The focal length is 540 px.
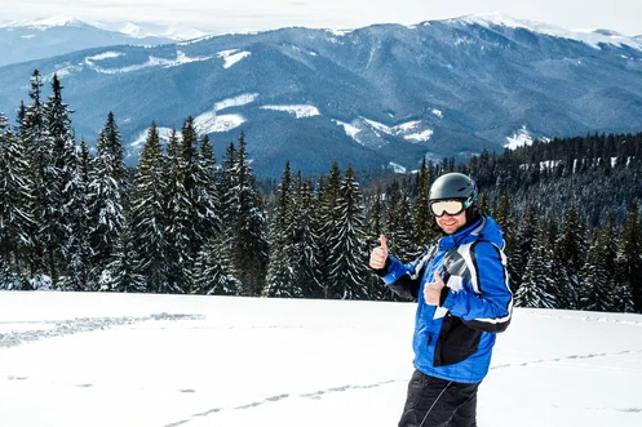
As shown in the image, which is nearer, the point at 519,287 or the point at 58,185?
the point at 58,185

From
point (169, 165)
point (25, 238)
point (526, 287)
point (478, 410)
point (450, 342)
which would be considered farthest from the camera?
point (526, 287)

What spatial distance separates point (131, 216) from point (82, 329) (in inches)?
1106

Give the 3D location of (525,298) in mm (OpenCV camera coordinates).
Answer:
(20384, 8531, 54940)

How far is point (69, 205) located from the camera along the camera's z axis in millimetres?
34248

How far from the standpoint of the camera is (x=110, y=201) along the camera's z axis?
37559 millimetres

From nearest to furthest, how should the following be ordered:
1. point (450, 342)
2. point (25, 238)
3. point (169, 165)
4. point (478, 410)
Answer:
1. point (450, 342)
2. point (478, 410)
3. point (25, 238)
4. point (169, 165)

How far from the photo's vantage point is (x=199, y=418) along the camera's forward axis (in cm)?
636

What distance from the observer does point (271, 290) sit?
4255cm

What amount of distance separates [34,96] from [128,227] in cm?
1035

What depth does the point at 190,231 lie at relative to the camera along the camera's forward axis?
1498 inches

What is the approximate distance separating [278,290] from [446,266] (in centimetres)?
3878

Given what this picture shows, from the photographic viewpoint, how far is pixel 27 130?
3387cm

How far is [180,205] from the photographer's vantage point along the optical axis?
37026mm

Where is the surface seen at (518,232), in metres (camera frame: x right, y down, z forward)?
(24.81, 2.44, 68.99)

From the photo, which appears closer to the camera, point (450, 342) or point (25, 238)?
point (450, 342)

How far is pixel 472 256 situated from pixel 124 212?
4107 centimetres

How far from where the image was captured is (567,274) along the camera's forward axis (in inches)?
2443

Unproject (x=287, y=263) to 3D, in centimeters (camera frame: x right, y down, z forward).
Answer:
(-268, 400, 4272)

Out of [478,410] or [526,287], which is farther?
[526,287]

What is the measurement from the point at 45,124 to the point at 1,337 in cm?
2748

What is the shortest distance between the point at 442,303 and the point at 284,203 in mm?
46669

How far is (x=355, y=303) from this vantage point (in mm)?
17699
